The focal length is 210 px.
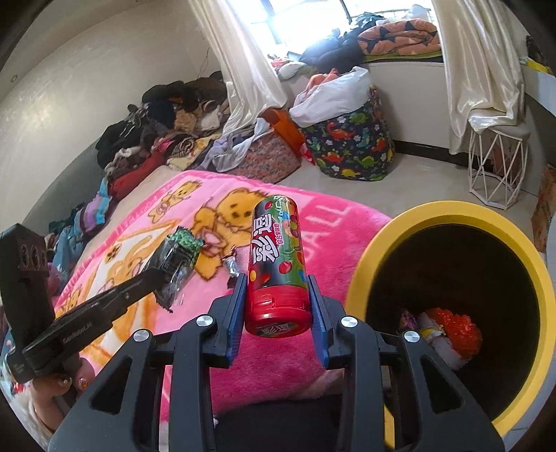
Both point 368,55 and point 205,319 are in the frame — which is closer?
point 205,319

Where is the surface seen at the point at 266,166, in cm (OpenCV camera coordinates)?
(-7.5, -41.3, 140.9)

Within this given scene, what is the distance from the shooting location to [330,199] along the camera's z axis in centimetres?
35.1

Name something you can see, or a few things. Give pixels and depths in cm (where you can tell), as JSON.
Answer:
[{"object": "white wire stool", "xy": [497, 167]}, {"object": "red candy tube", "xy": [276, 264], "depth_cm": 10.8}, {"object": "yellow-rimmed trash bin", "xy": [462, 216]}]

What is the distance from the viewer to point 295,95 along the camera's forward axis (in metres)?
1.519

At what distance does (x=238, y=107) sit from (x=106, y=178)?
1.223 m

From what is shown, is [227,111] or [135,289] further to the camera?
[227,111]

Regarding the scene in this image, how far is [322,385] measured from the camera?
7.90 inches

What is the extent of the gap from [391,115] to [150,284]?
147.4 centimetres

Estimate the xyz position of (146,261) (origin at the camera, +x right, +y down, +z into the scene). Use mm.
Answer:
(-297, 76, 415)

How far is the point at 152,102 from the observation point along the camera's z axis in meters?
1.319

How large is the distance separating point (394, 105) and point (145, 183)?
170.9 centimetres

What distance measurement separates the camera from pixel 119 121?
159.1 centimetres

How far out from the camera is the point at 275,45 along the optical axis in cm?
164.4

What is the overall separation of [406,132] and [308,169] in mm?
756

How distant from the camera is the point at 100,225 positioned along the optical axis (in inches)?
37.45

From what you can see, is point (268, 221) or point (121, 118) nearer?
point (268, 221)

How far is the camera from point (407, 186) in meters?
1.007
